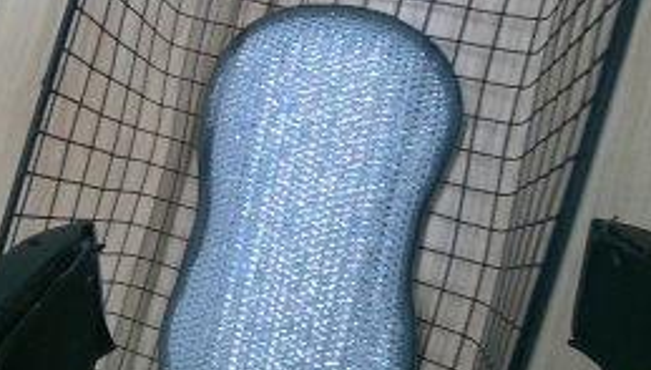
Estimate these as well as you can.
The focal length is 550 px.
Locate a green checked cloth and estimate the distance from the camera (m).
I don't see the green checked cloth anywhere in the frame.

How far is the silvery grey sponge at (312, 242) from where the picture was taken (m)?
~0.193 meters

